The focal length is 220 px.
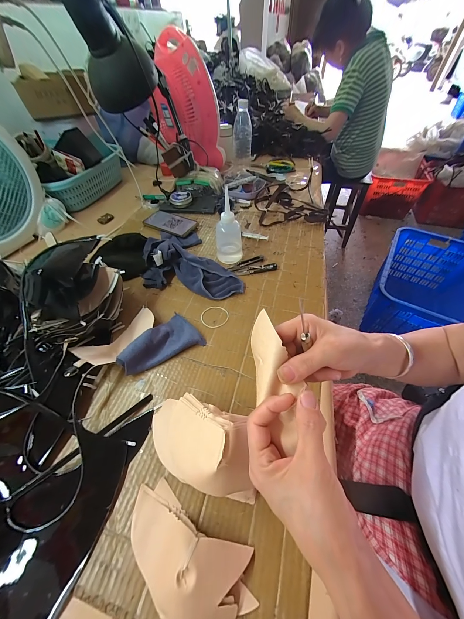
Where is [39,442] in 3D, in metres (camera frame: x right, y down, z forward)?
(-0.274, 0.190, 0.322)

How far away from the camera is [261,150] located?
100.1 cm

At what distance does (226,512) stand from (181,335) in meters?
0.274

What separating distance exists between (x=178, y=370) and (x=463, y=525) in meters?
0.363

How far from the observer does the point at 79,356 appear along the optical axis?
0.377 metres

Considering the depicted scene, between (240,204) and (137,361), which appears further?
(240,204)

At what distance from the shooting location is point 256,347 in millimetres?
240

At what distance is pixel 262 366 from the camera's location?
0.225m

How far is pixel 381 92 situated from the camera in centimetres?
105.4

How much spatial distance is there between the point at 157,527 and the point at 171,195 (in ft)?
2.576

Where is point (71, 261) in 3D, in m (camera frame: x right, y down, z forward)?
(-0.261, -0.079, 0.366)

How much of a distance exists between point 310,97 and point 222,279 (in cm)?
219.9

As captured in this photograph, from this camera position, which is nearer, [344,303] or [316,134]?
[316,134]

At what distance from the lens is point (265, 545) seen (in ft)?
0.859

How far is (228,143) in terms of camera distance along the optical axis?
3.191 ft

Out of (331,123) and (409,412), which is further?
(331,123)

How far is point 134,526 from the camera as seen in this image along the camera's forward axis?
0.279 metres

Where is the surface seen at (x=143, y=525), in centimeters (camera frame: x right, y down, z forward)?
(-10.8, 26.5, 27.7)

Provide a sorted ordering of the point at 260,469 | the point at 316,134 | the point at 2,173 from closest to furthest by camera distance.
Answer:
the point at 260,469
the point at 2,173
the point at 316,134

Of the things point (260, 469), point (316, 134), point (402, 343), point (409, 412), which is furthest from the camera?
point (316, 134)

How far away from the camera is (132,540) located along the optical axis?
0.272 m

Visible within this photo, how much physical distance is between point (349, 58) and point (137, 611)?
1.749 meters

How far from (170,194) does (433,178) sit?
212.6 centimetres
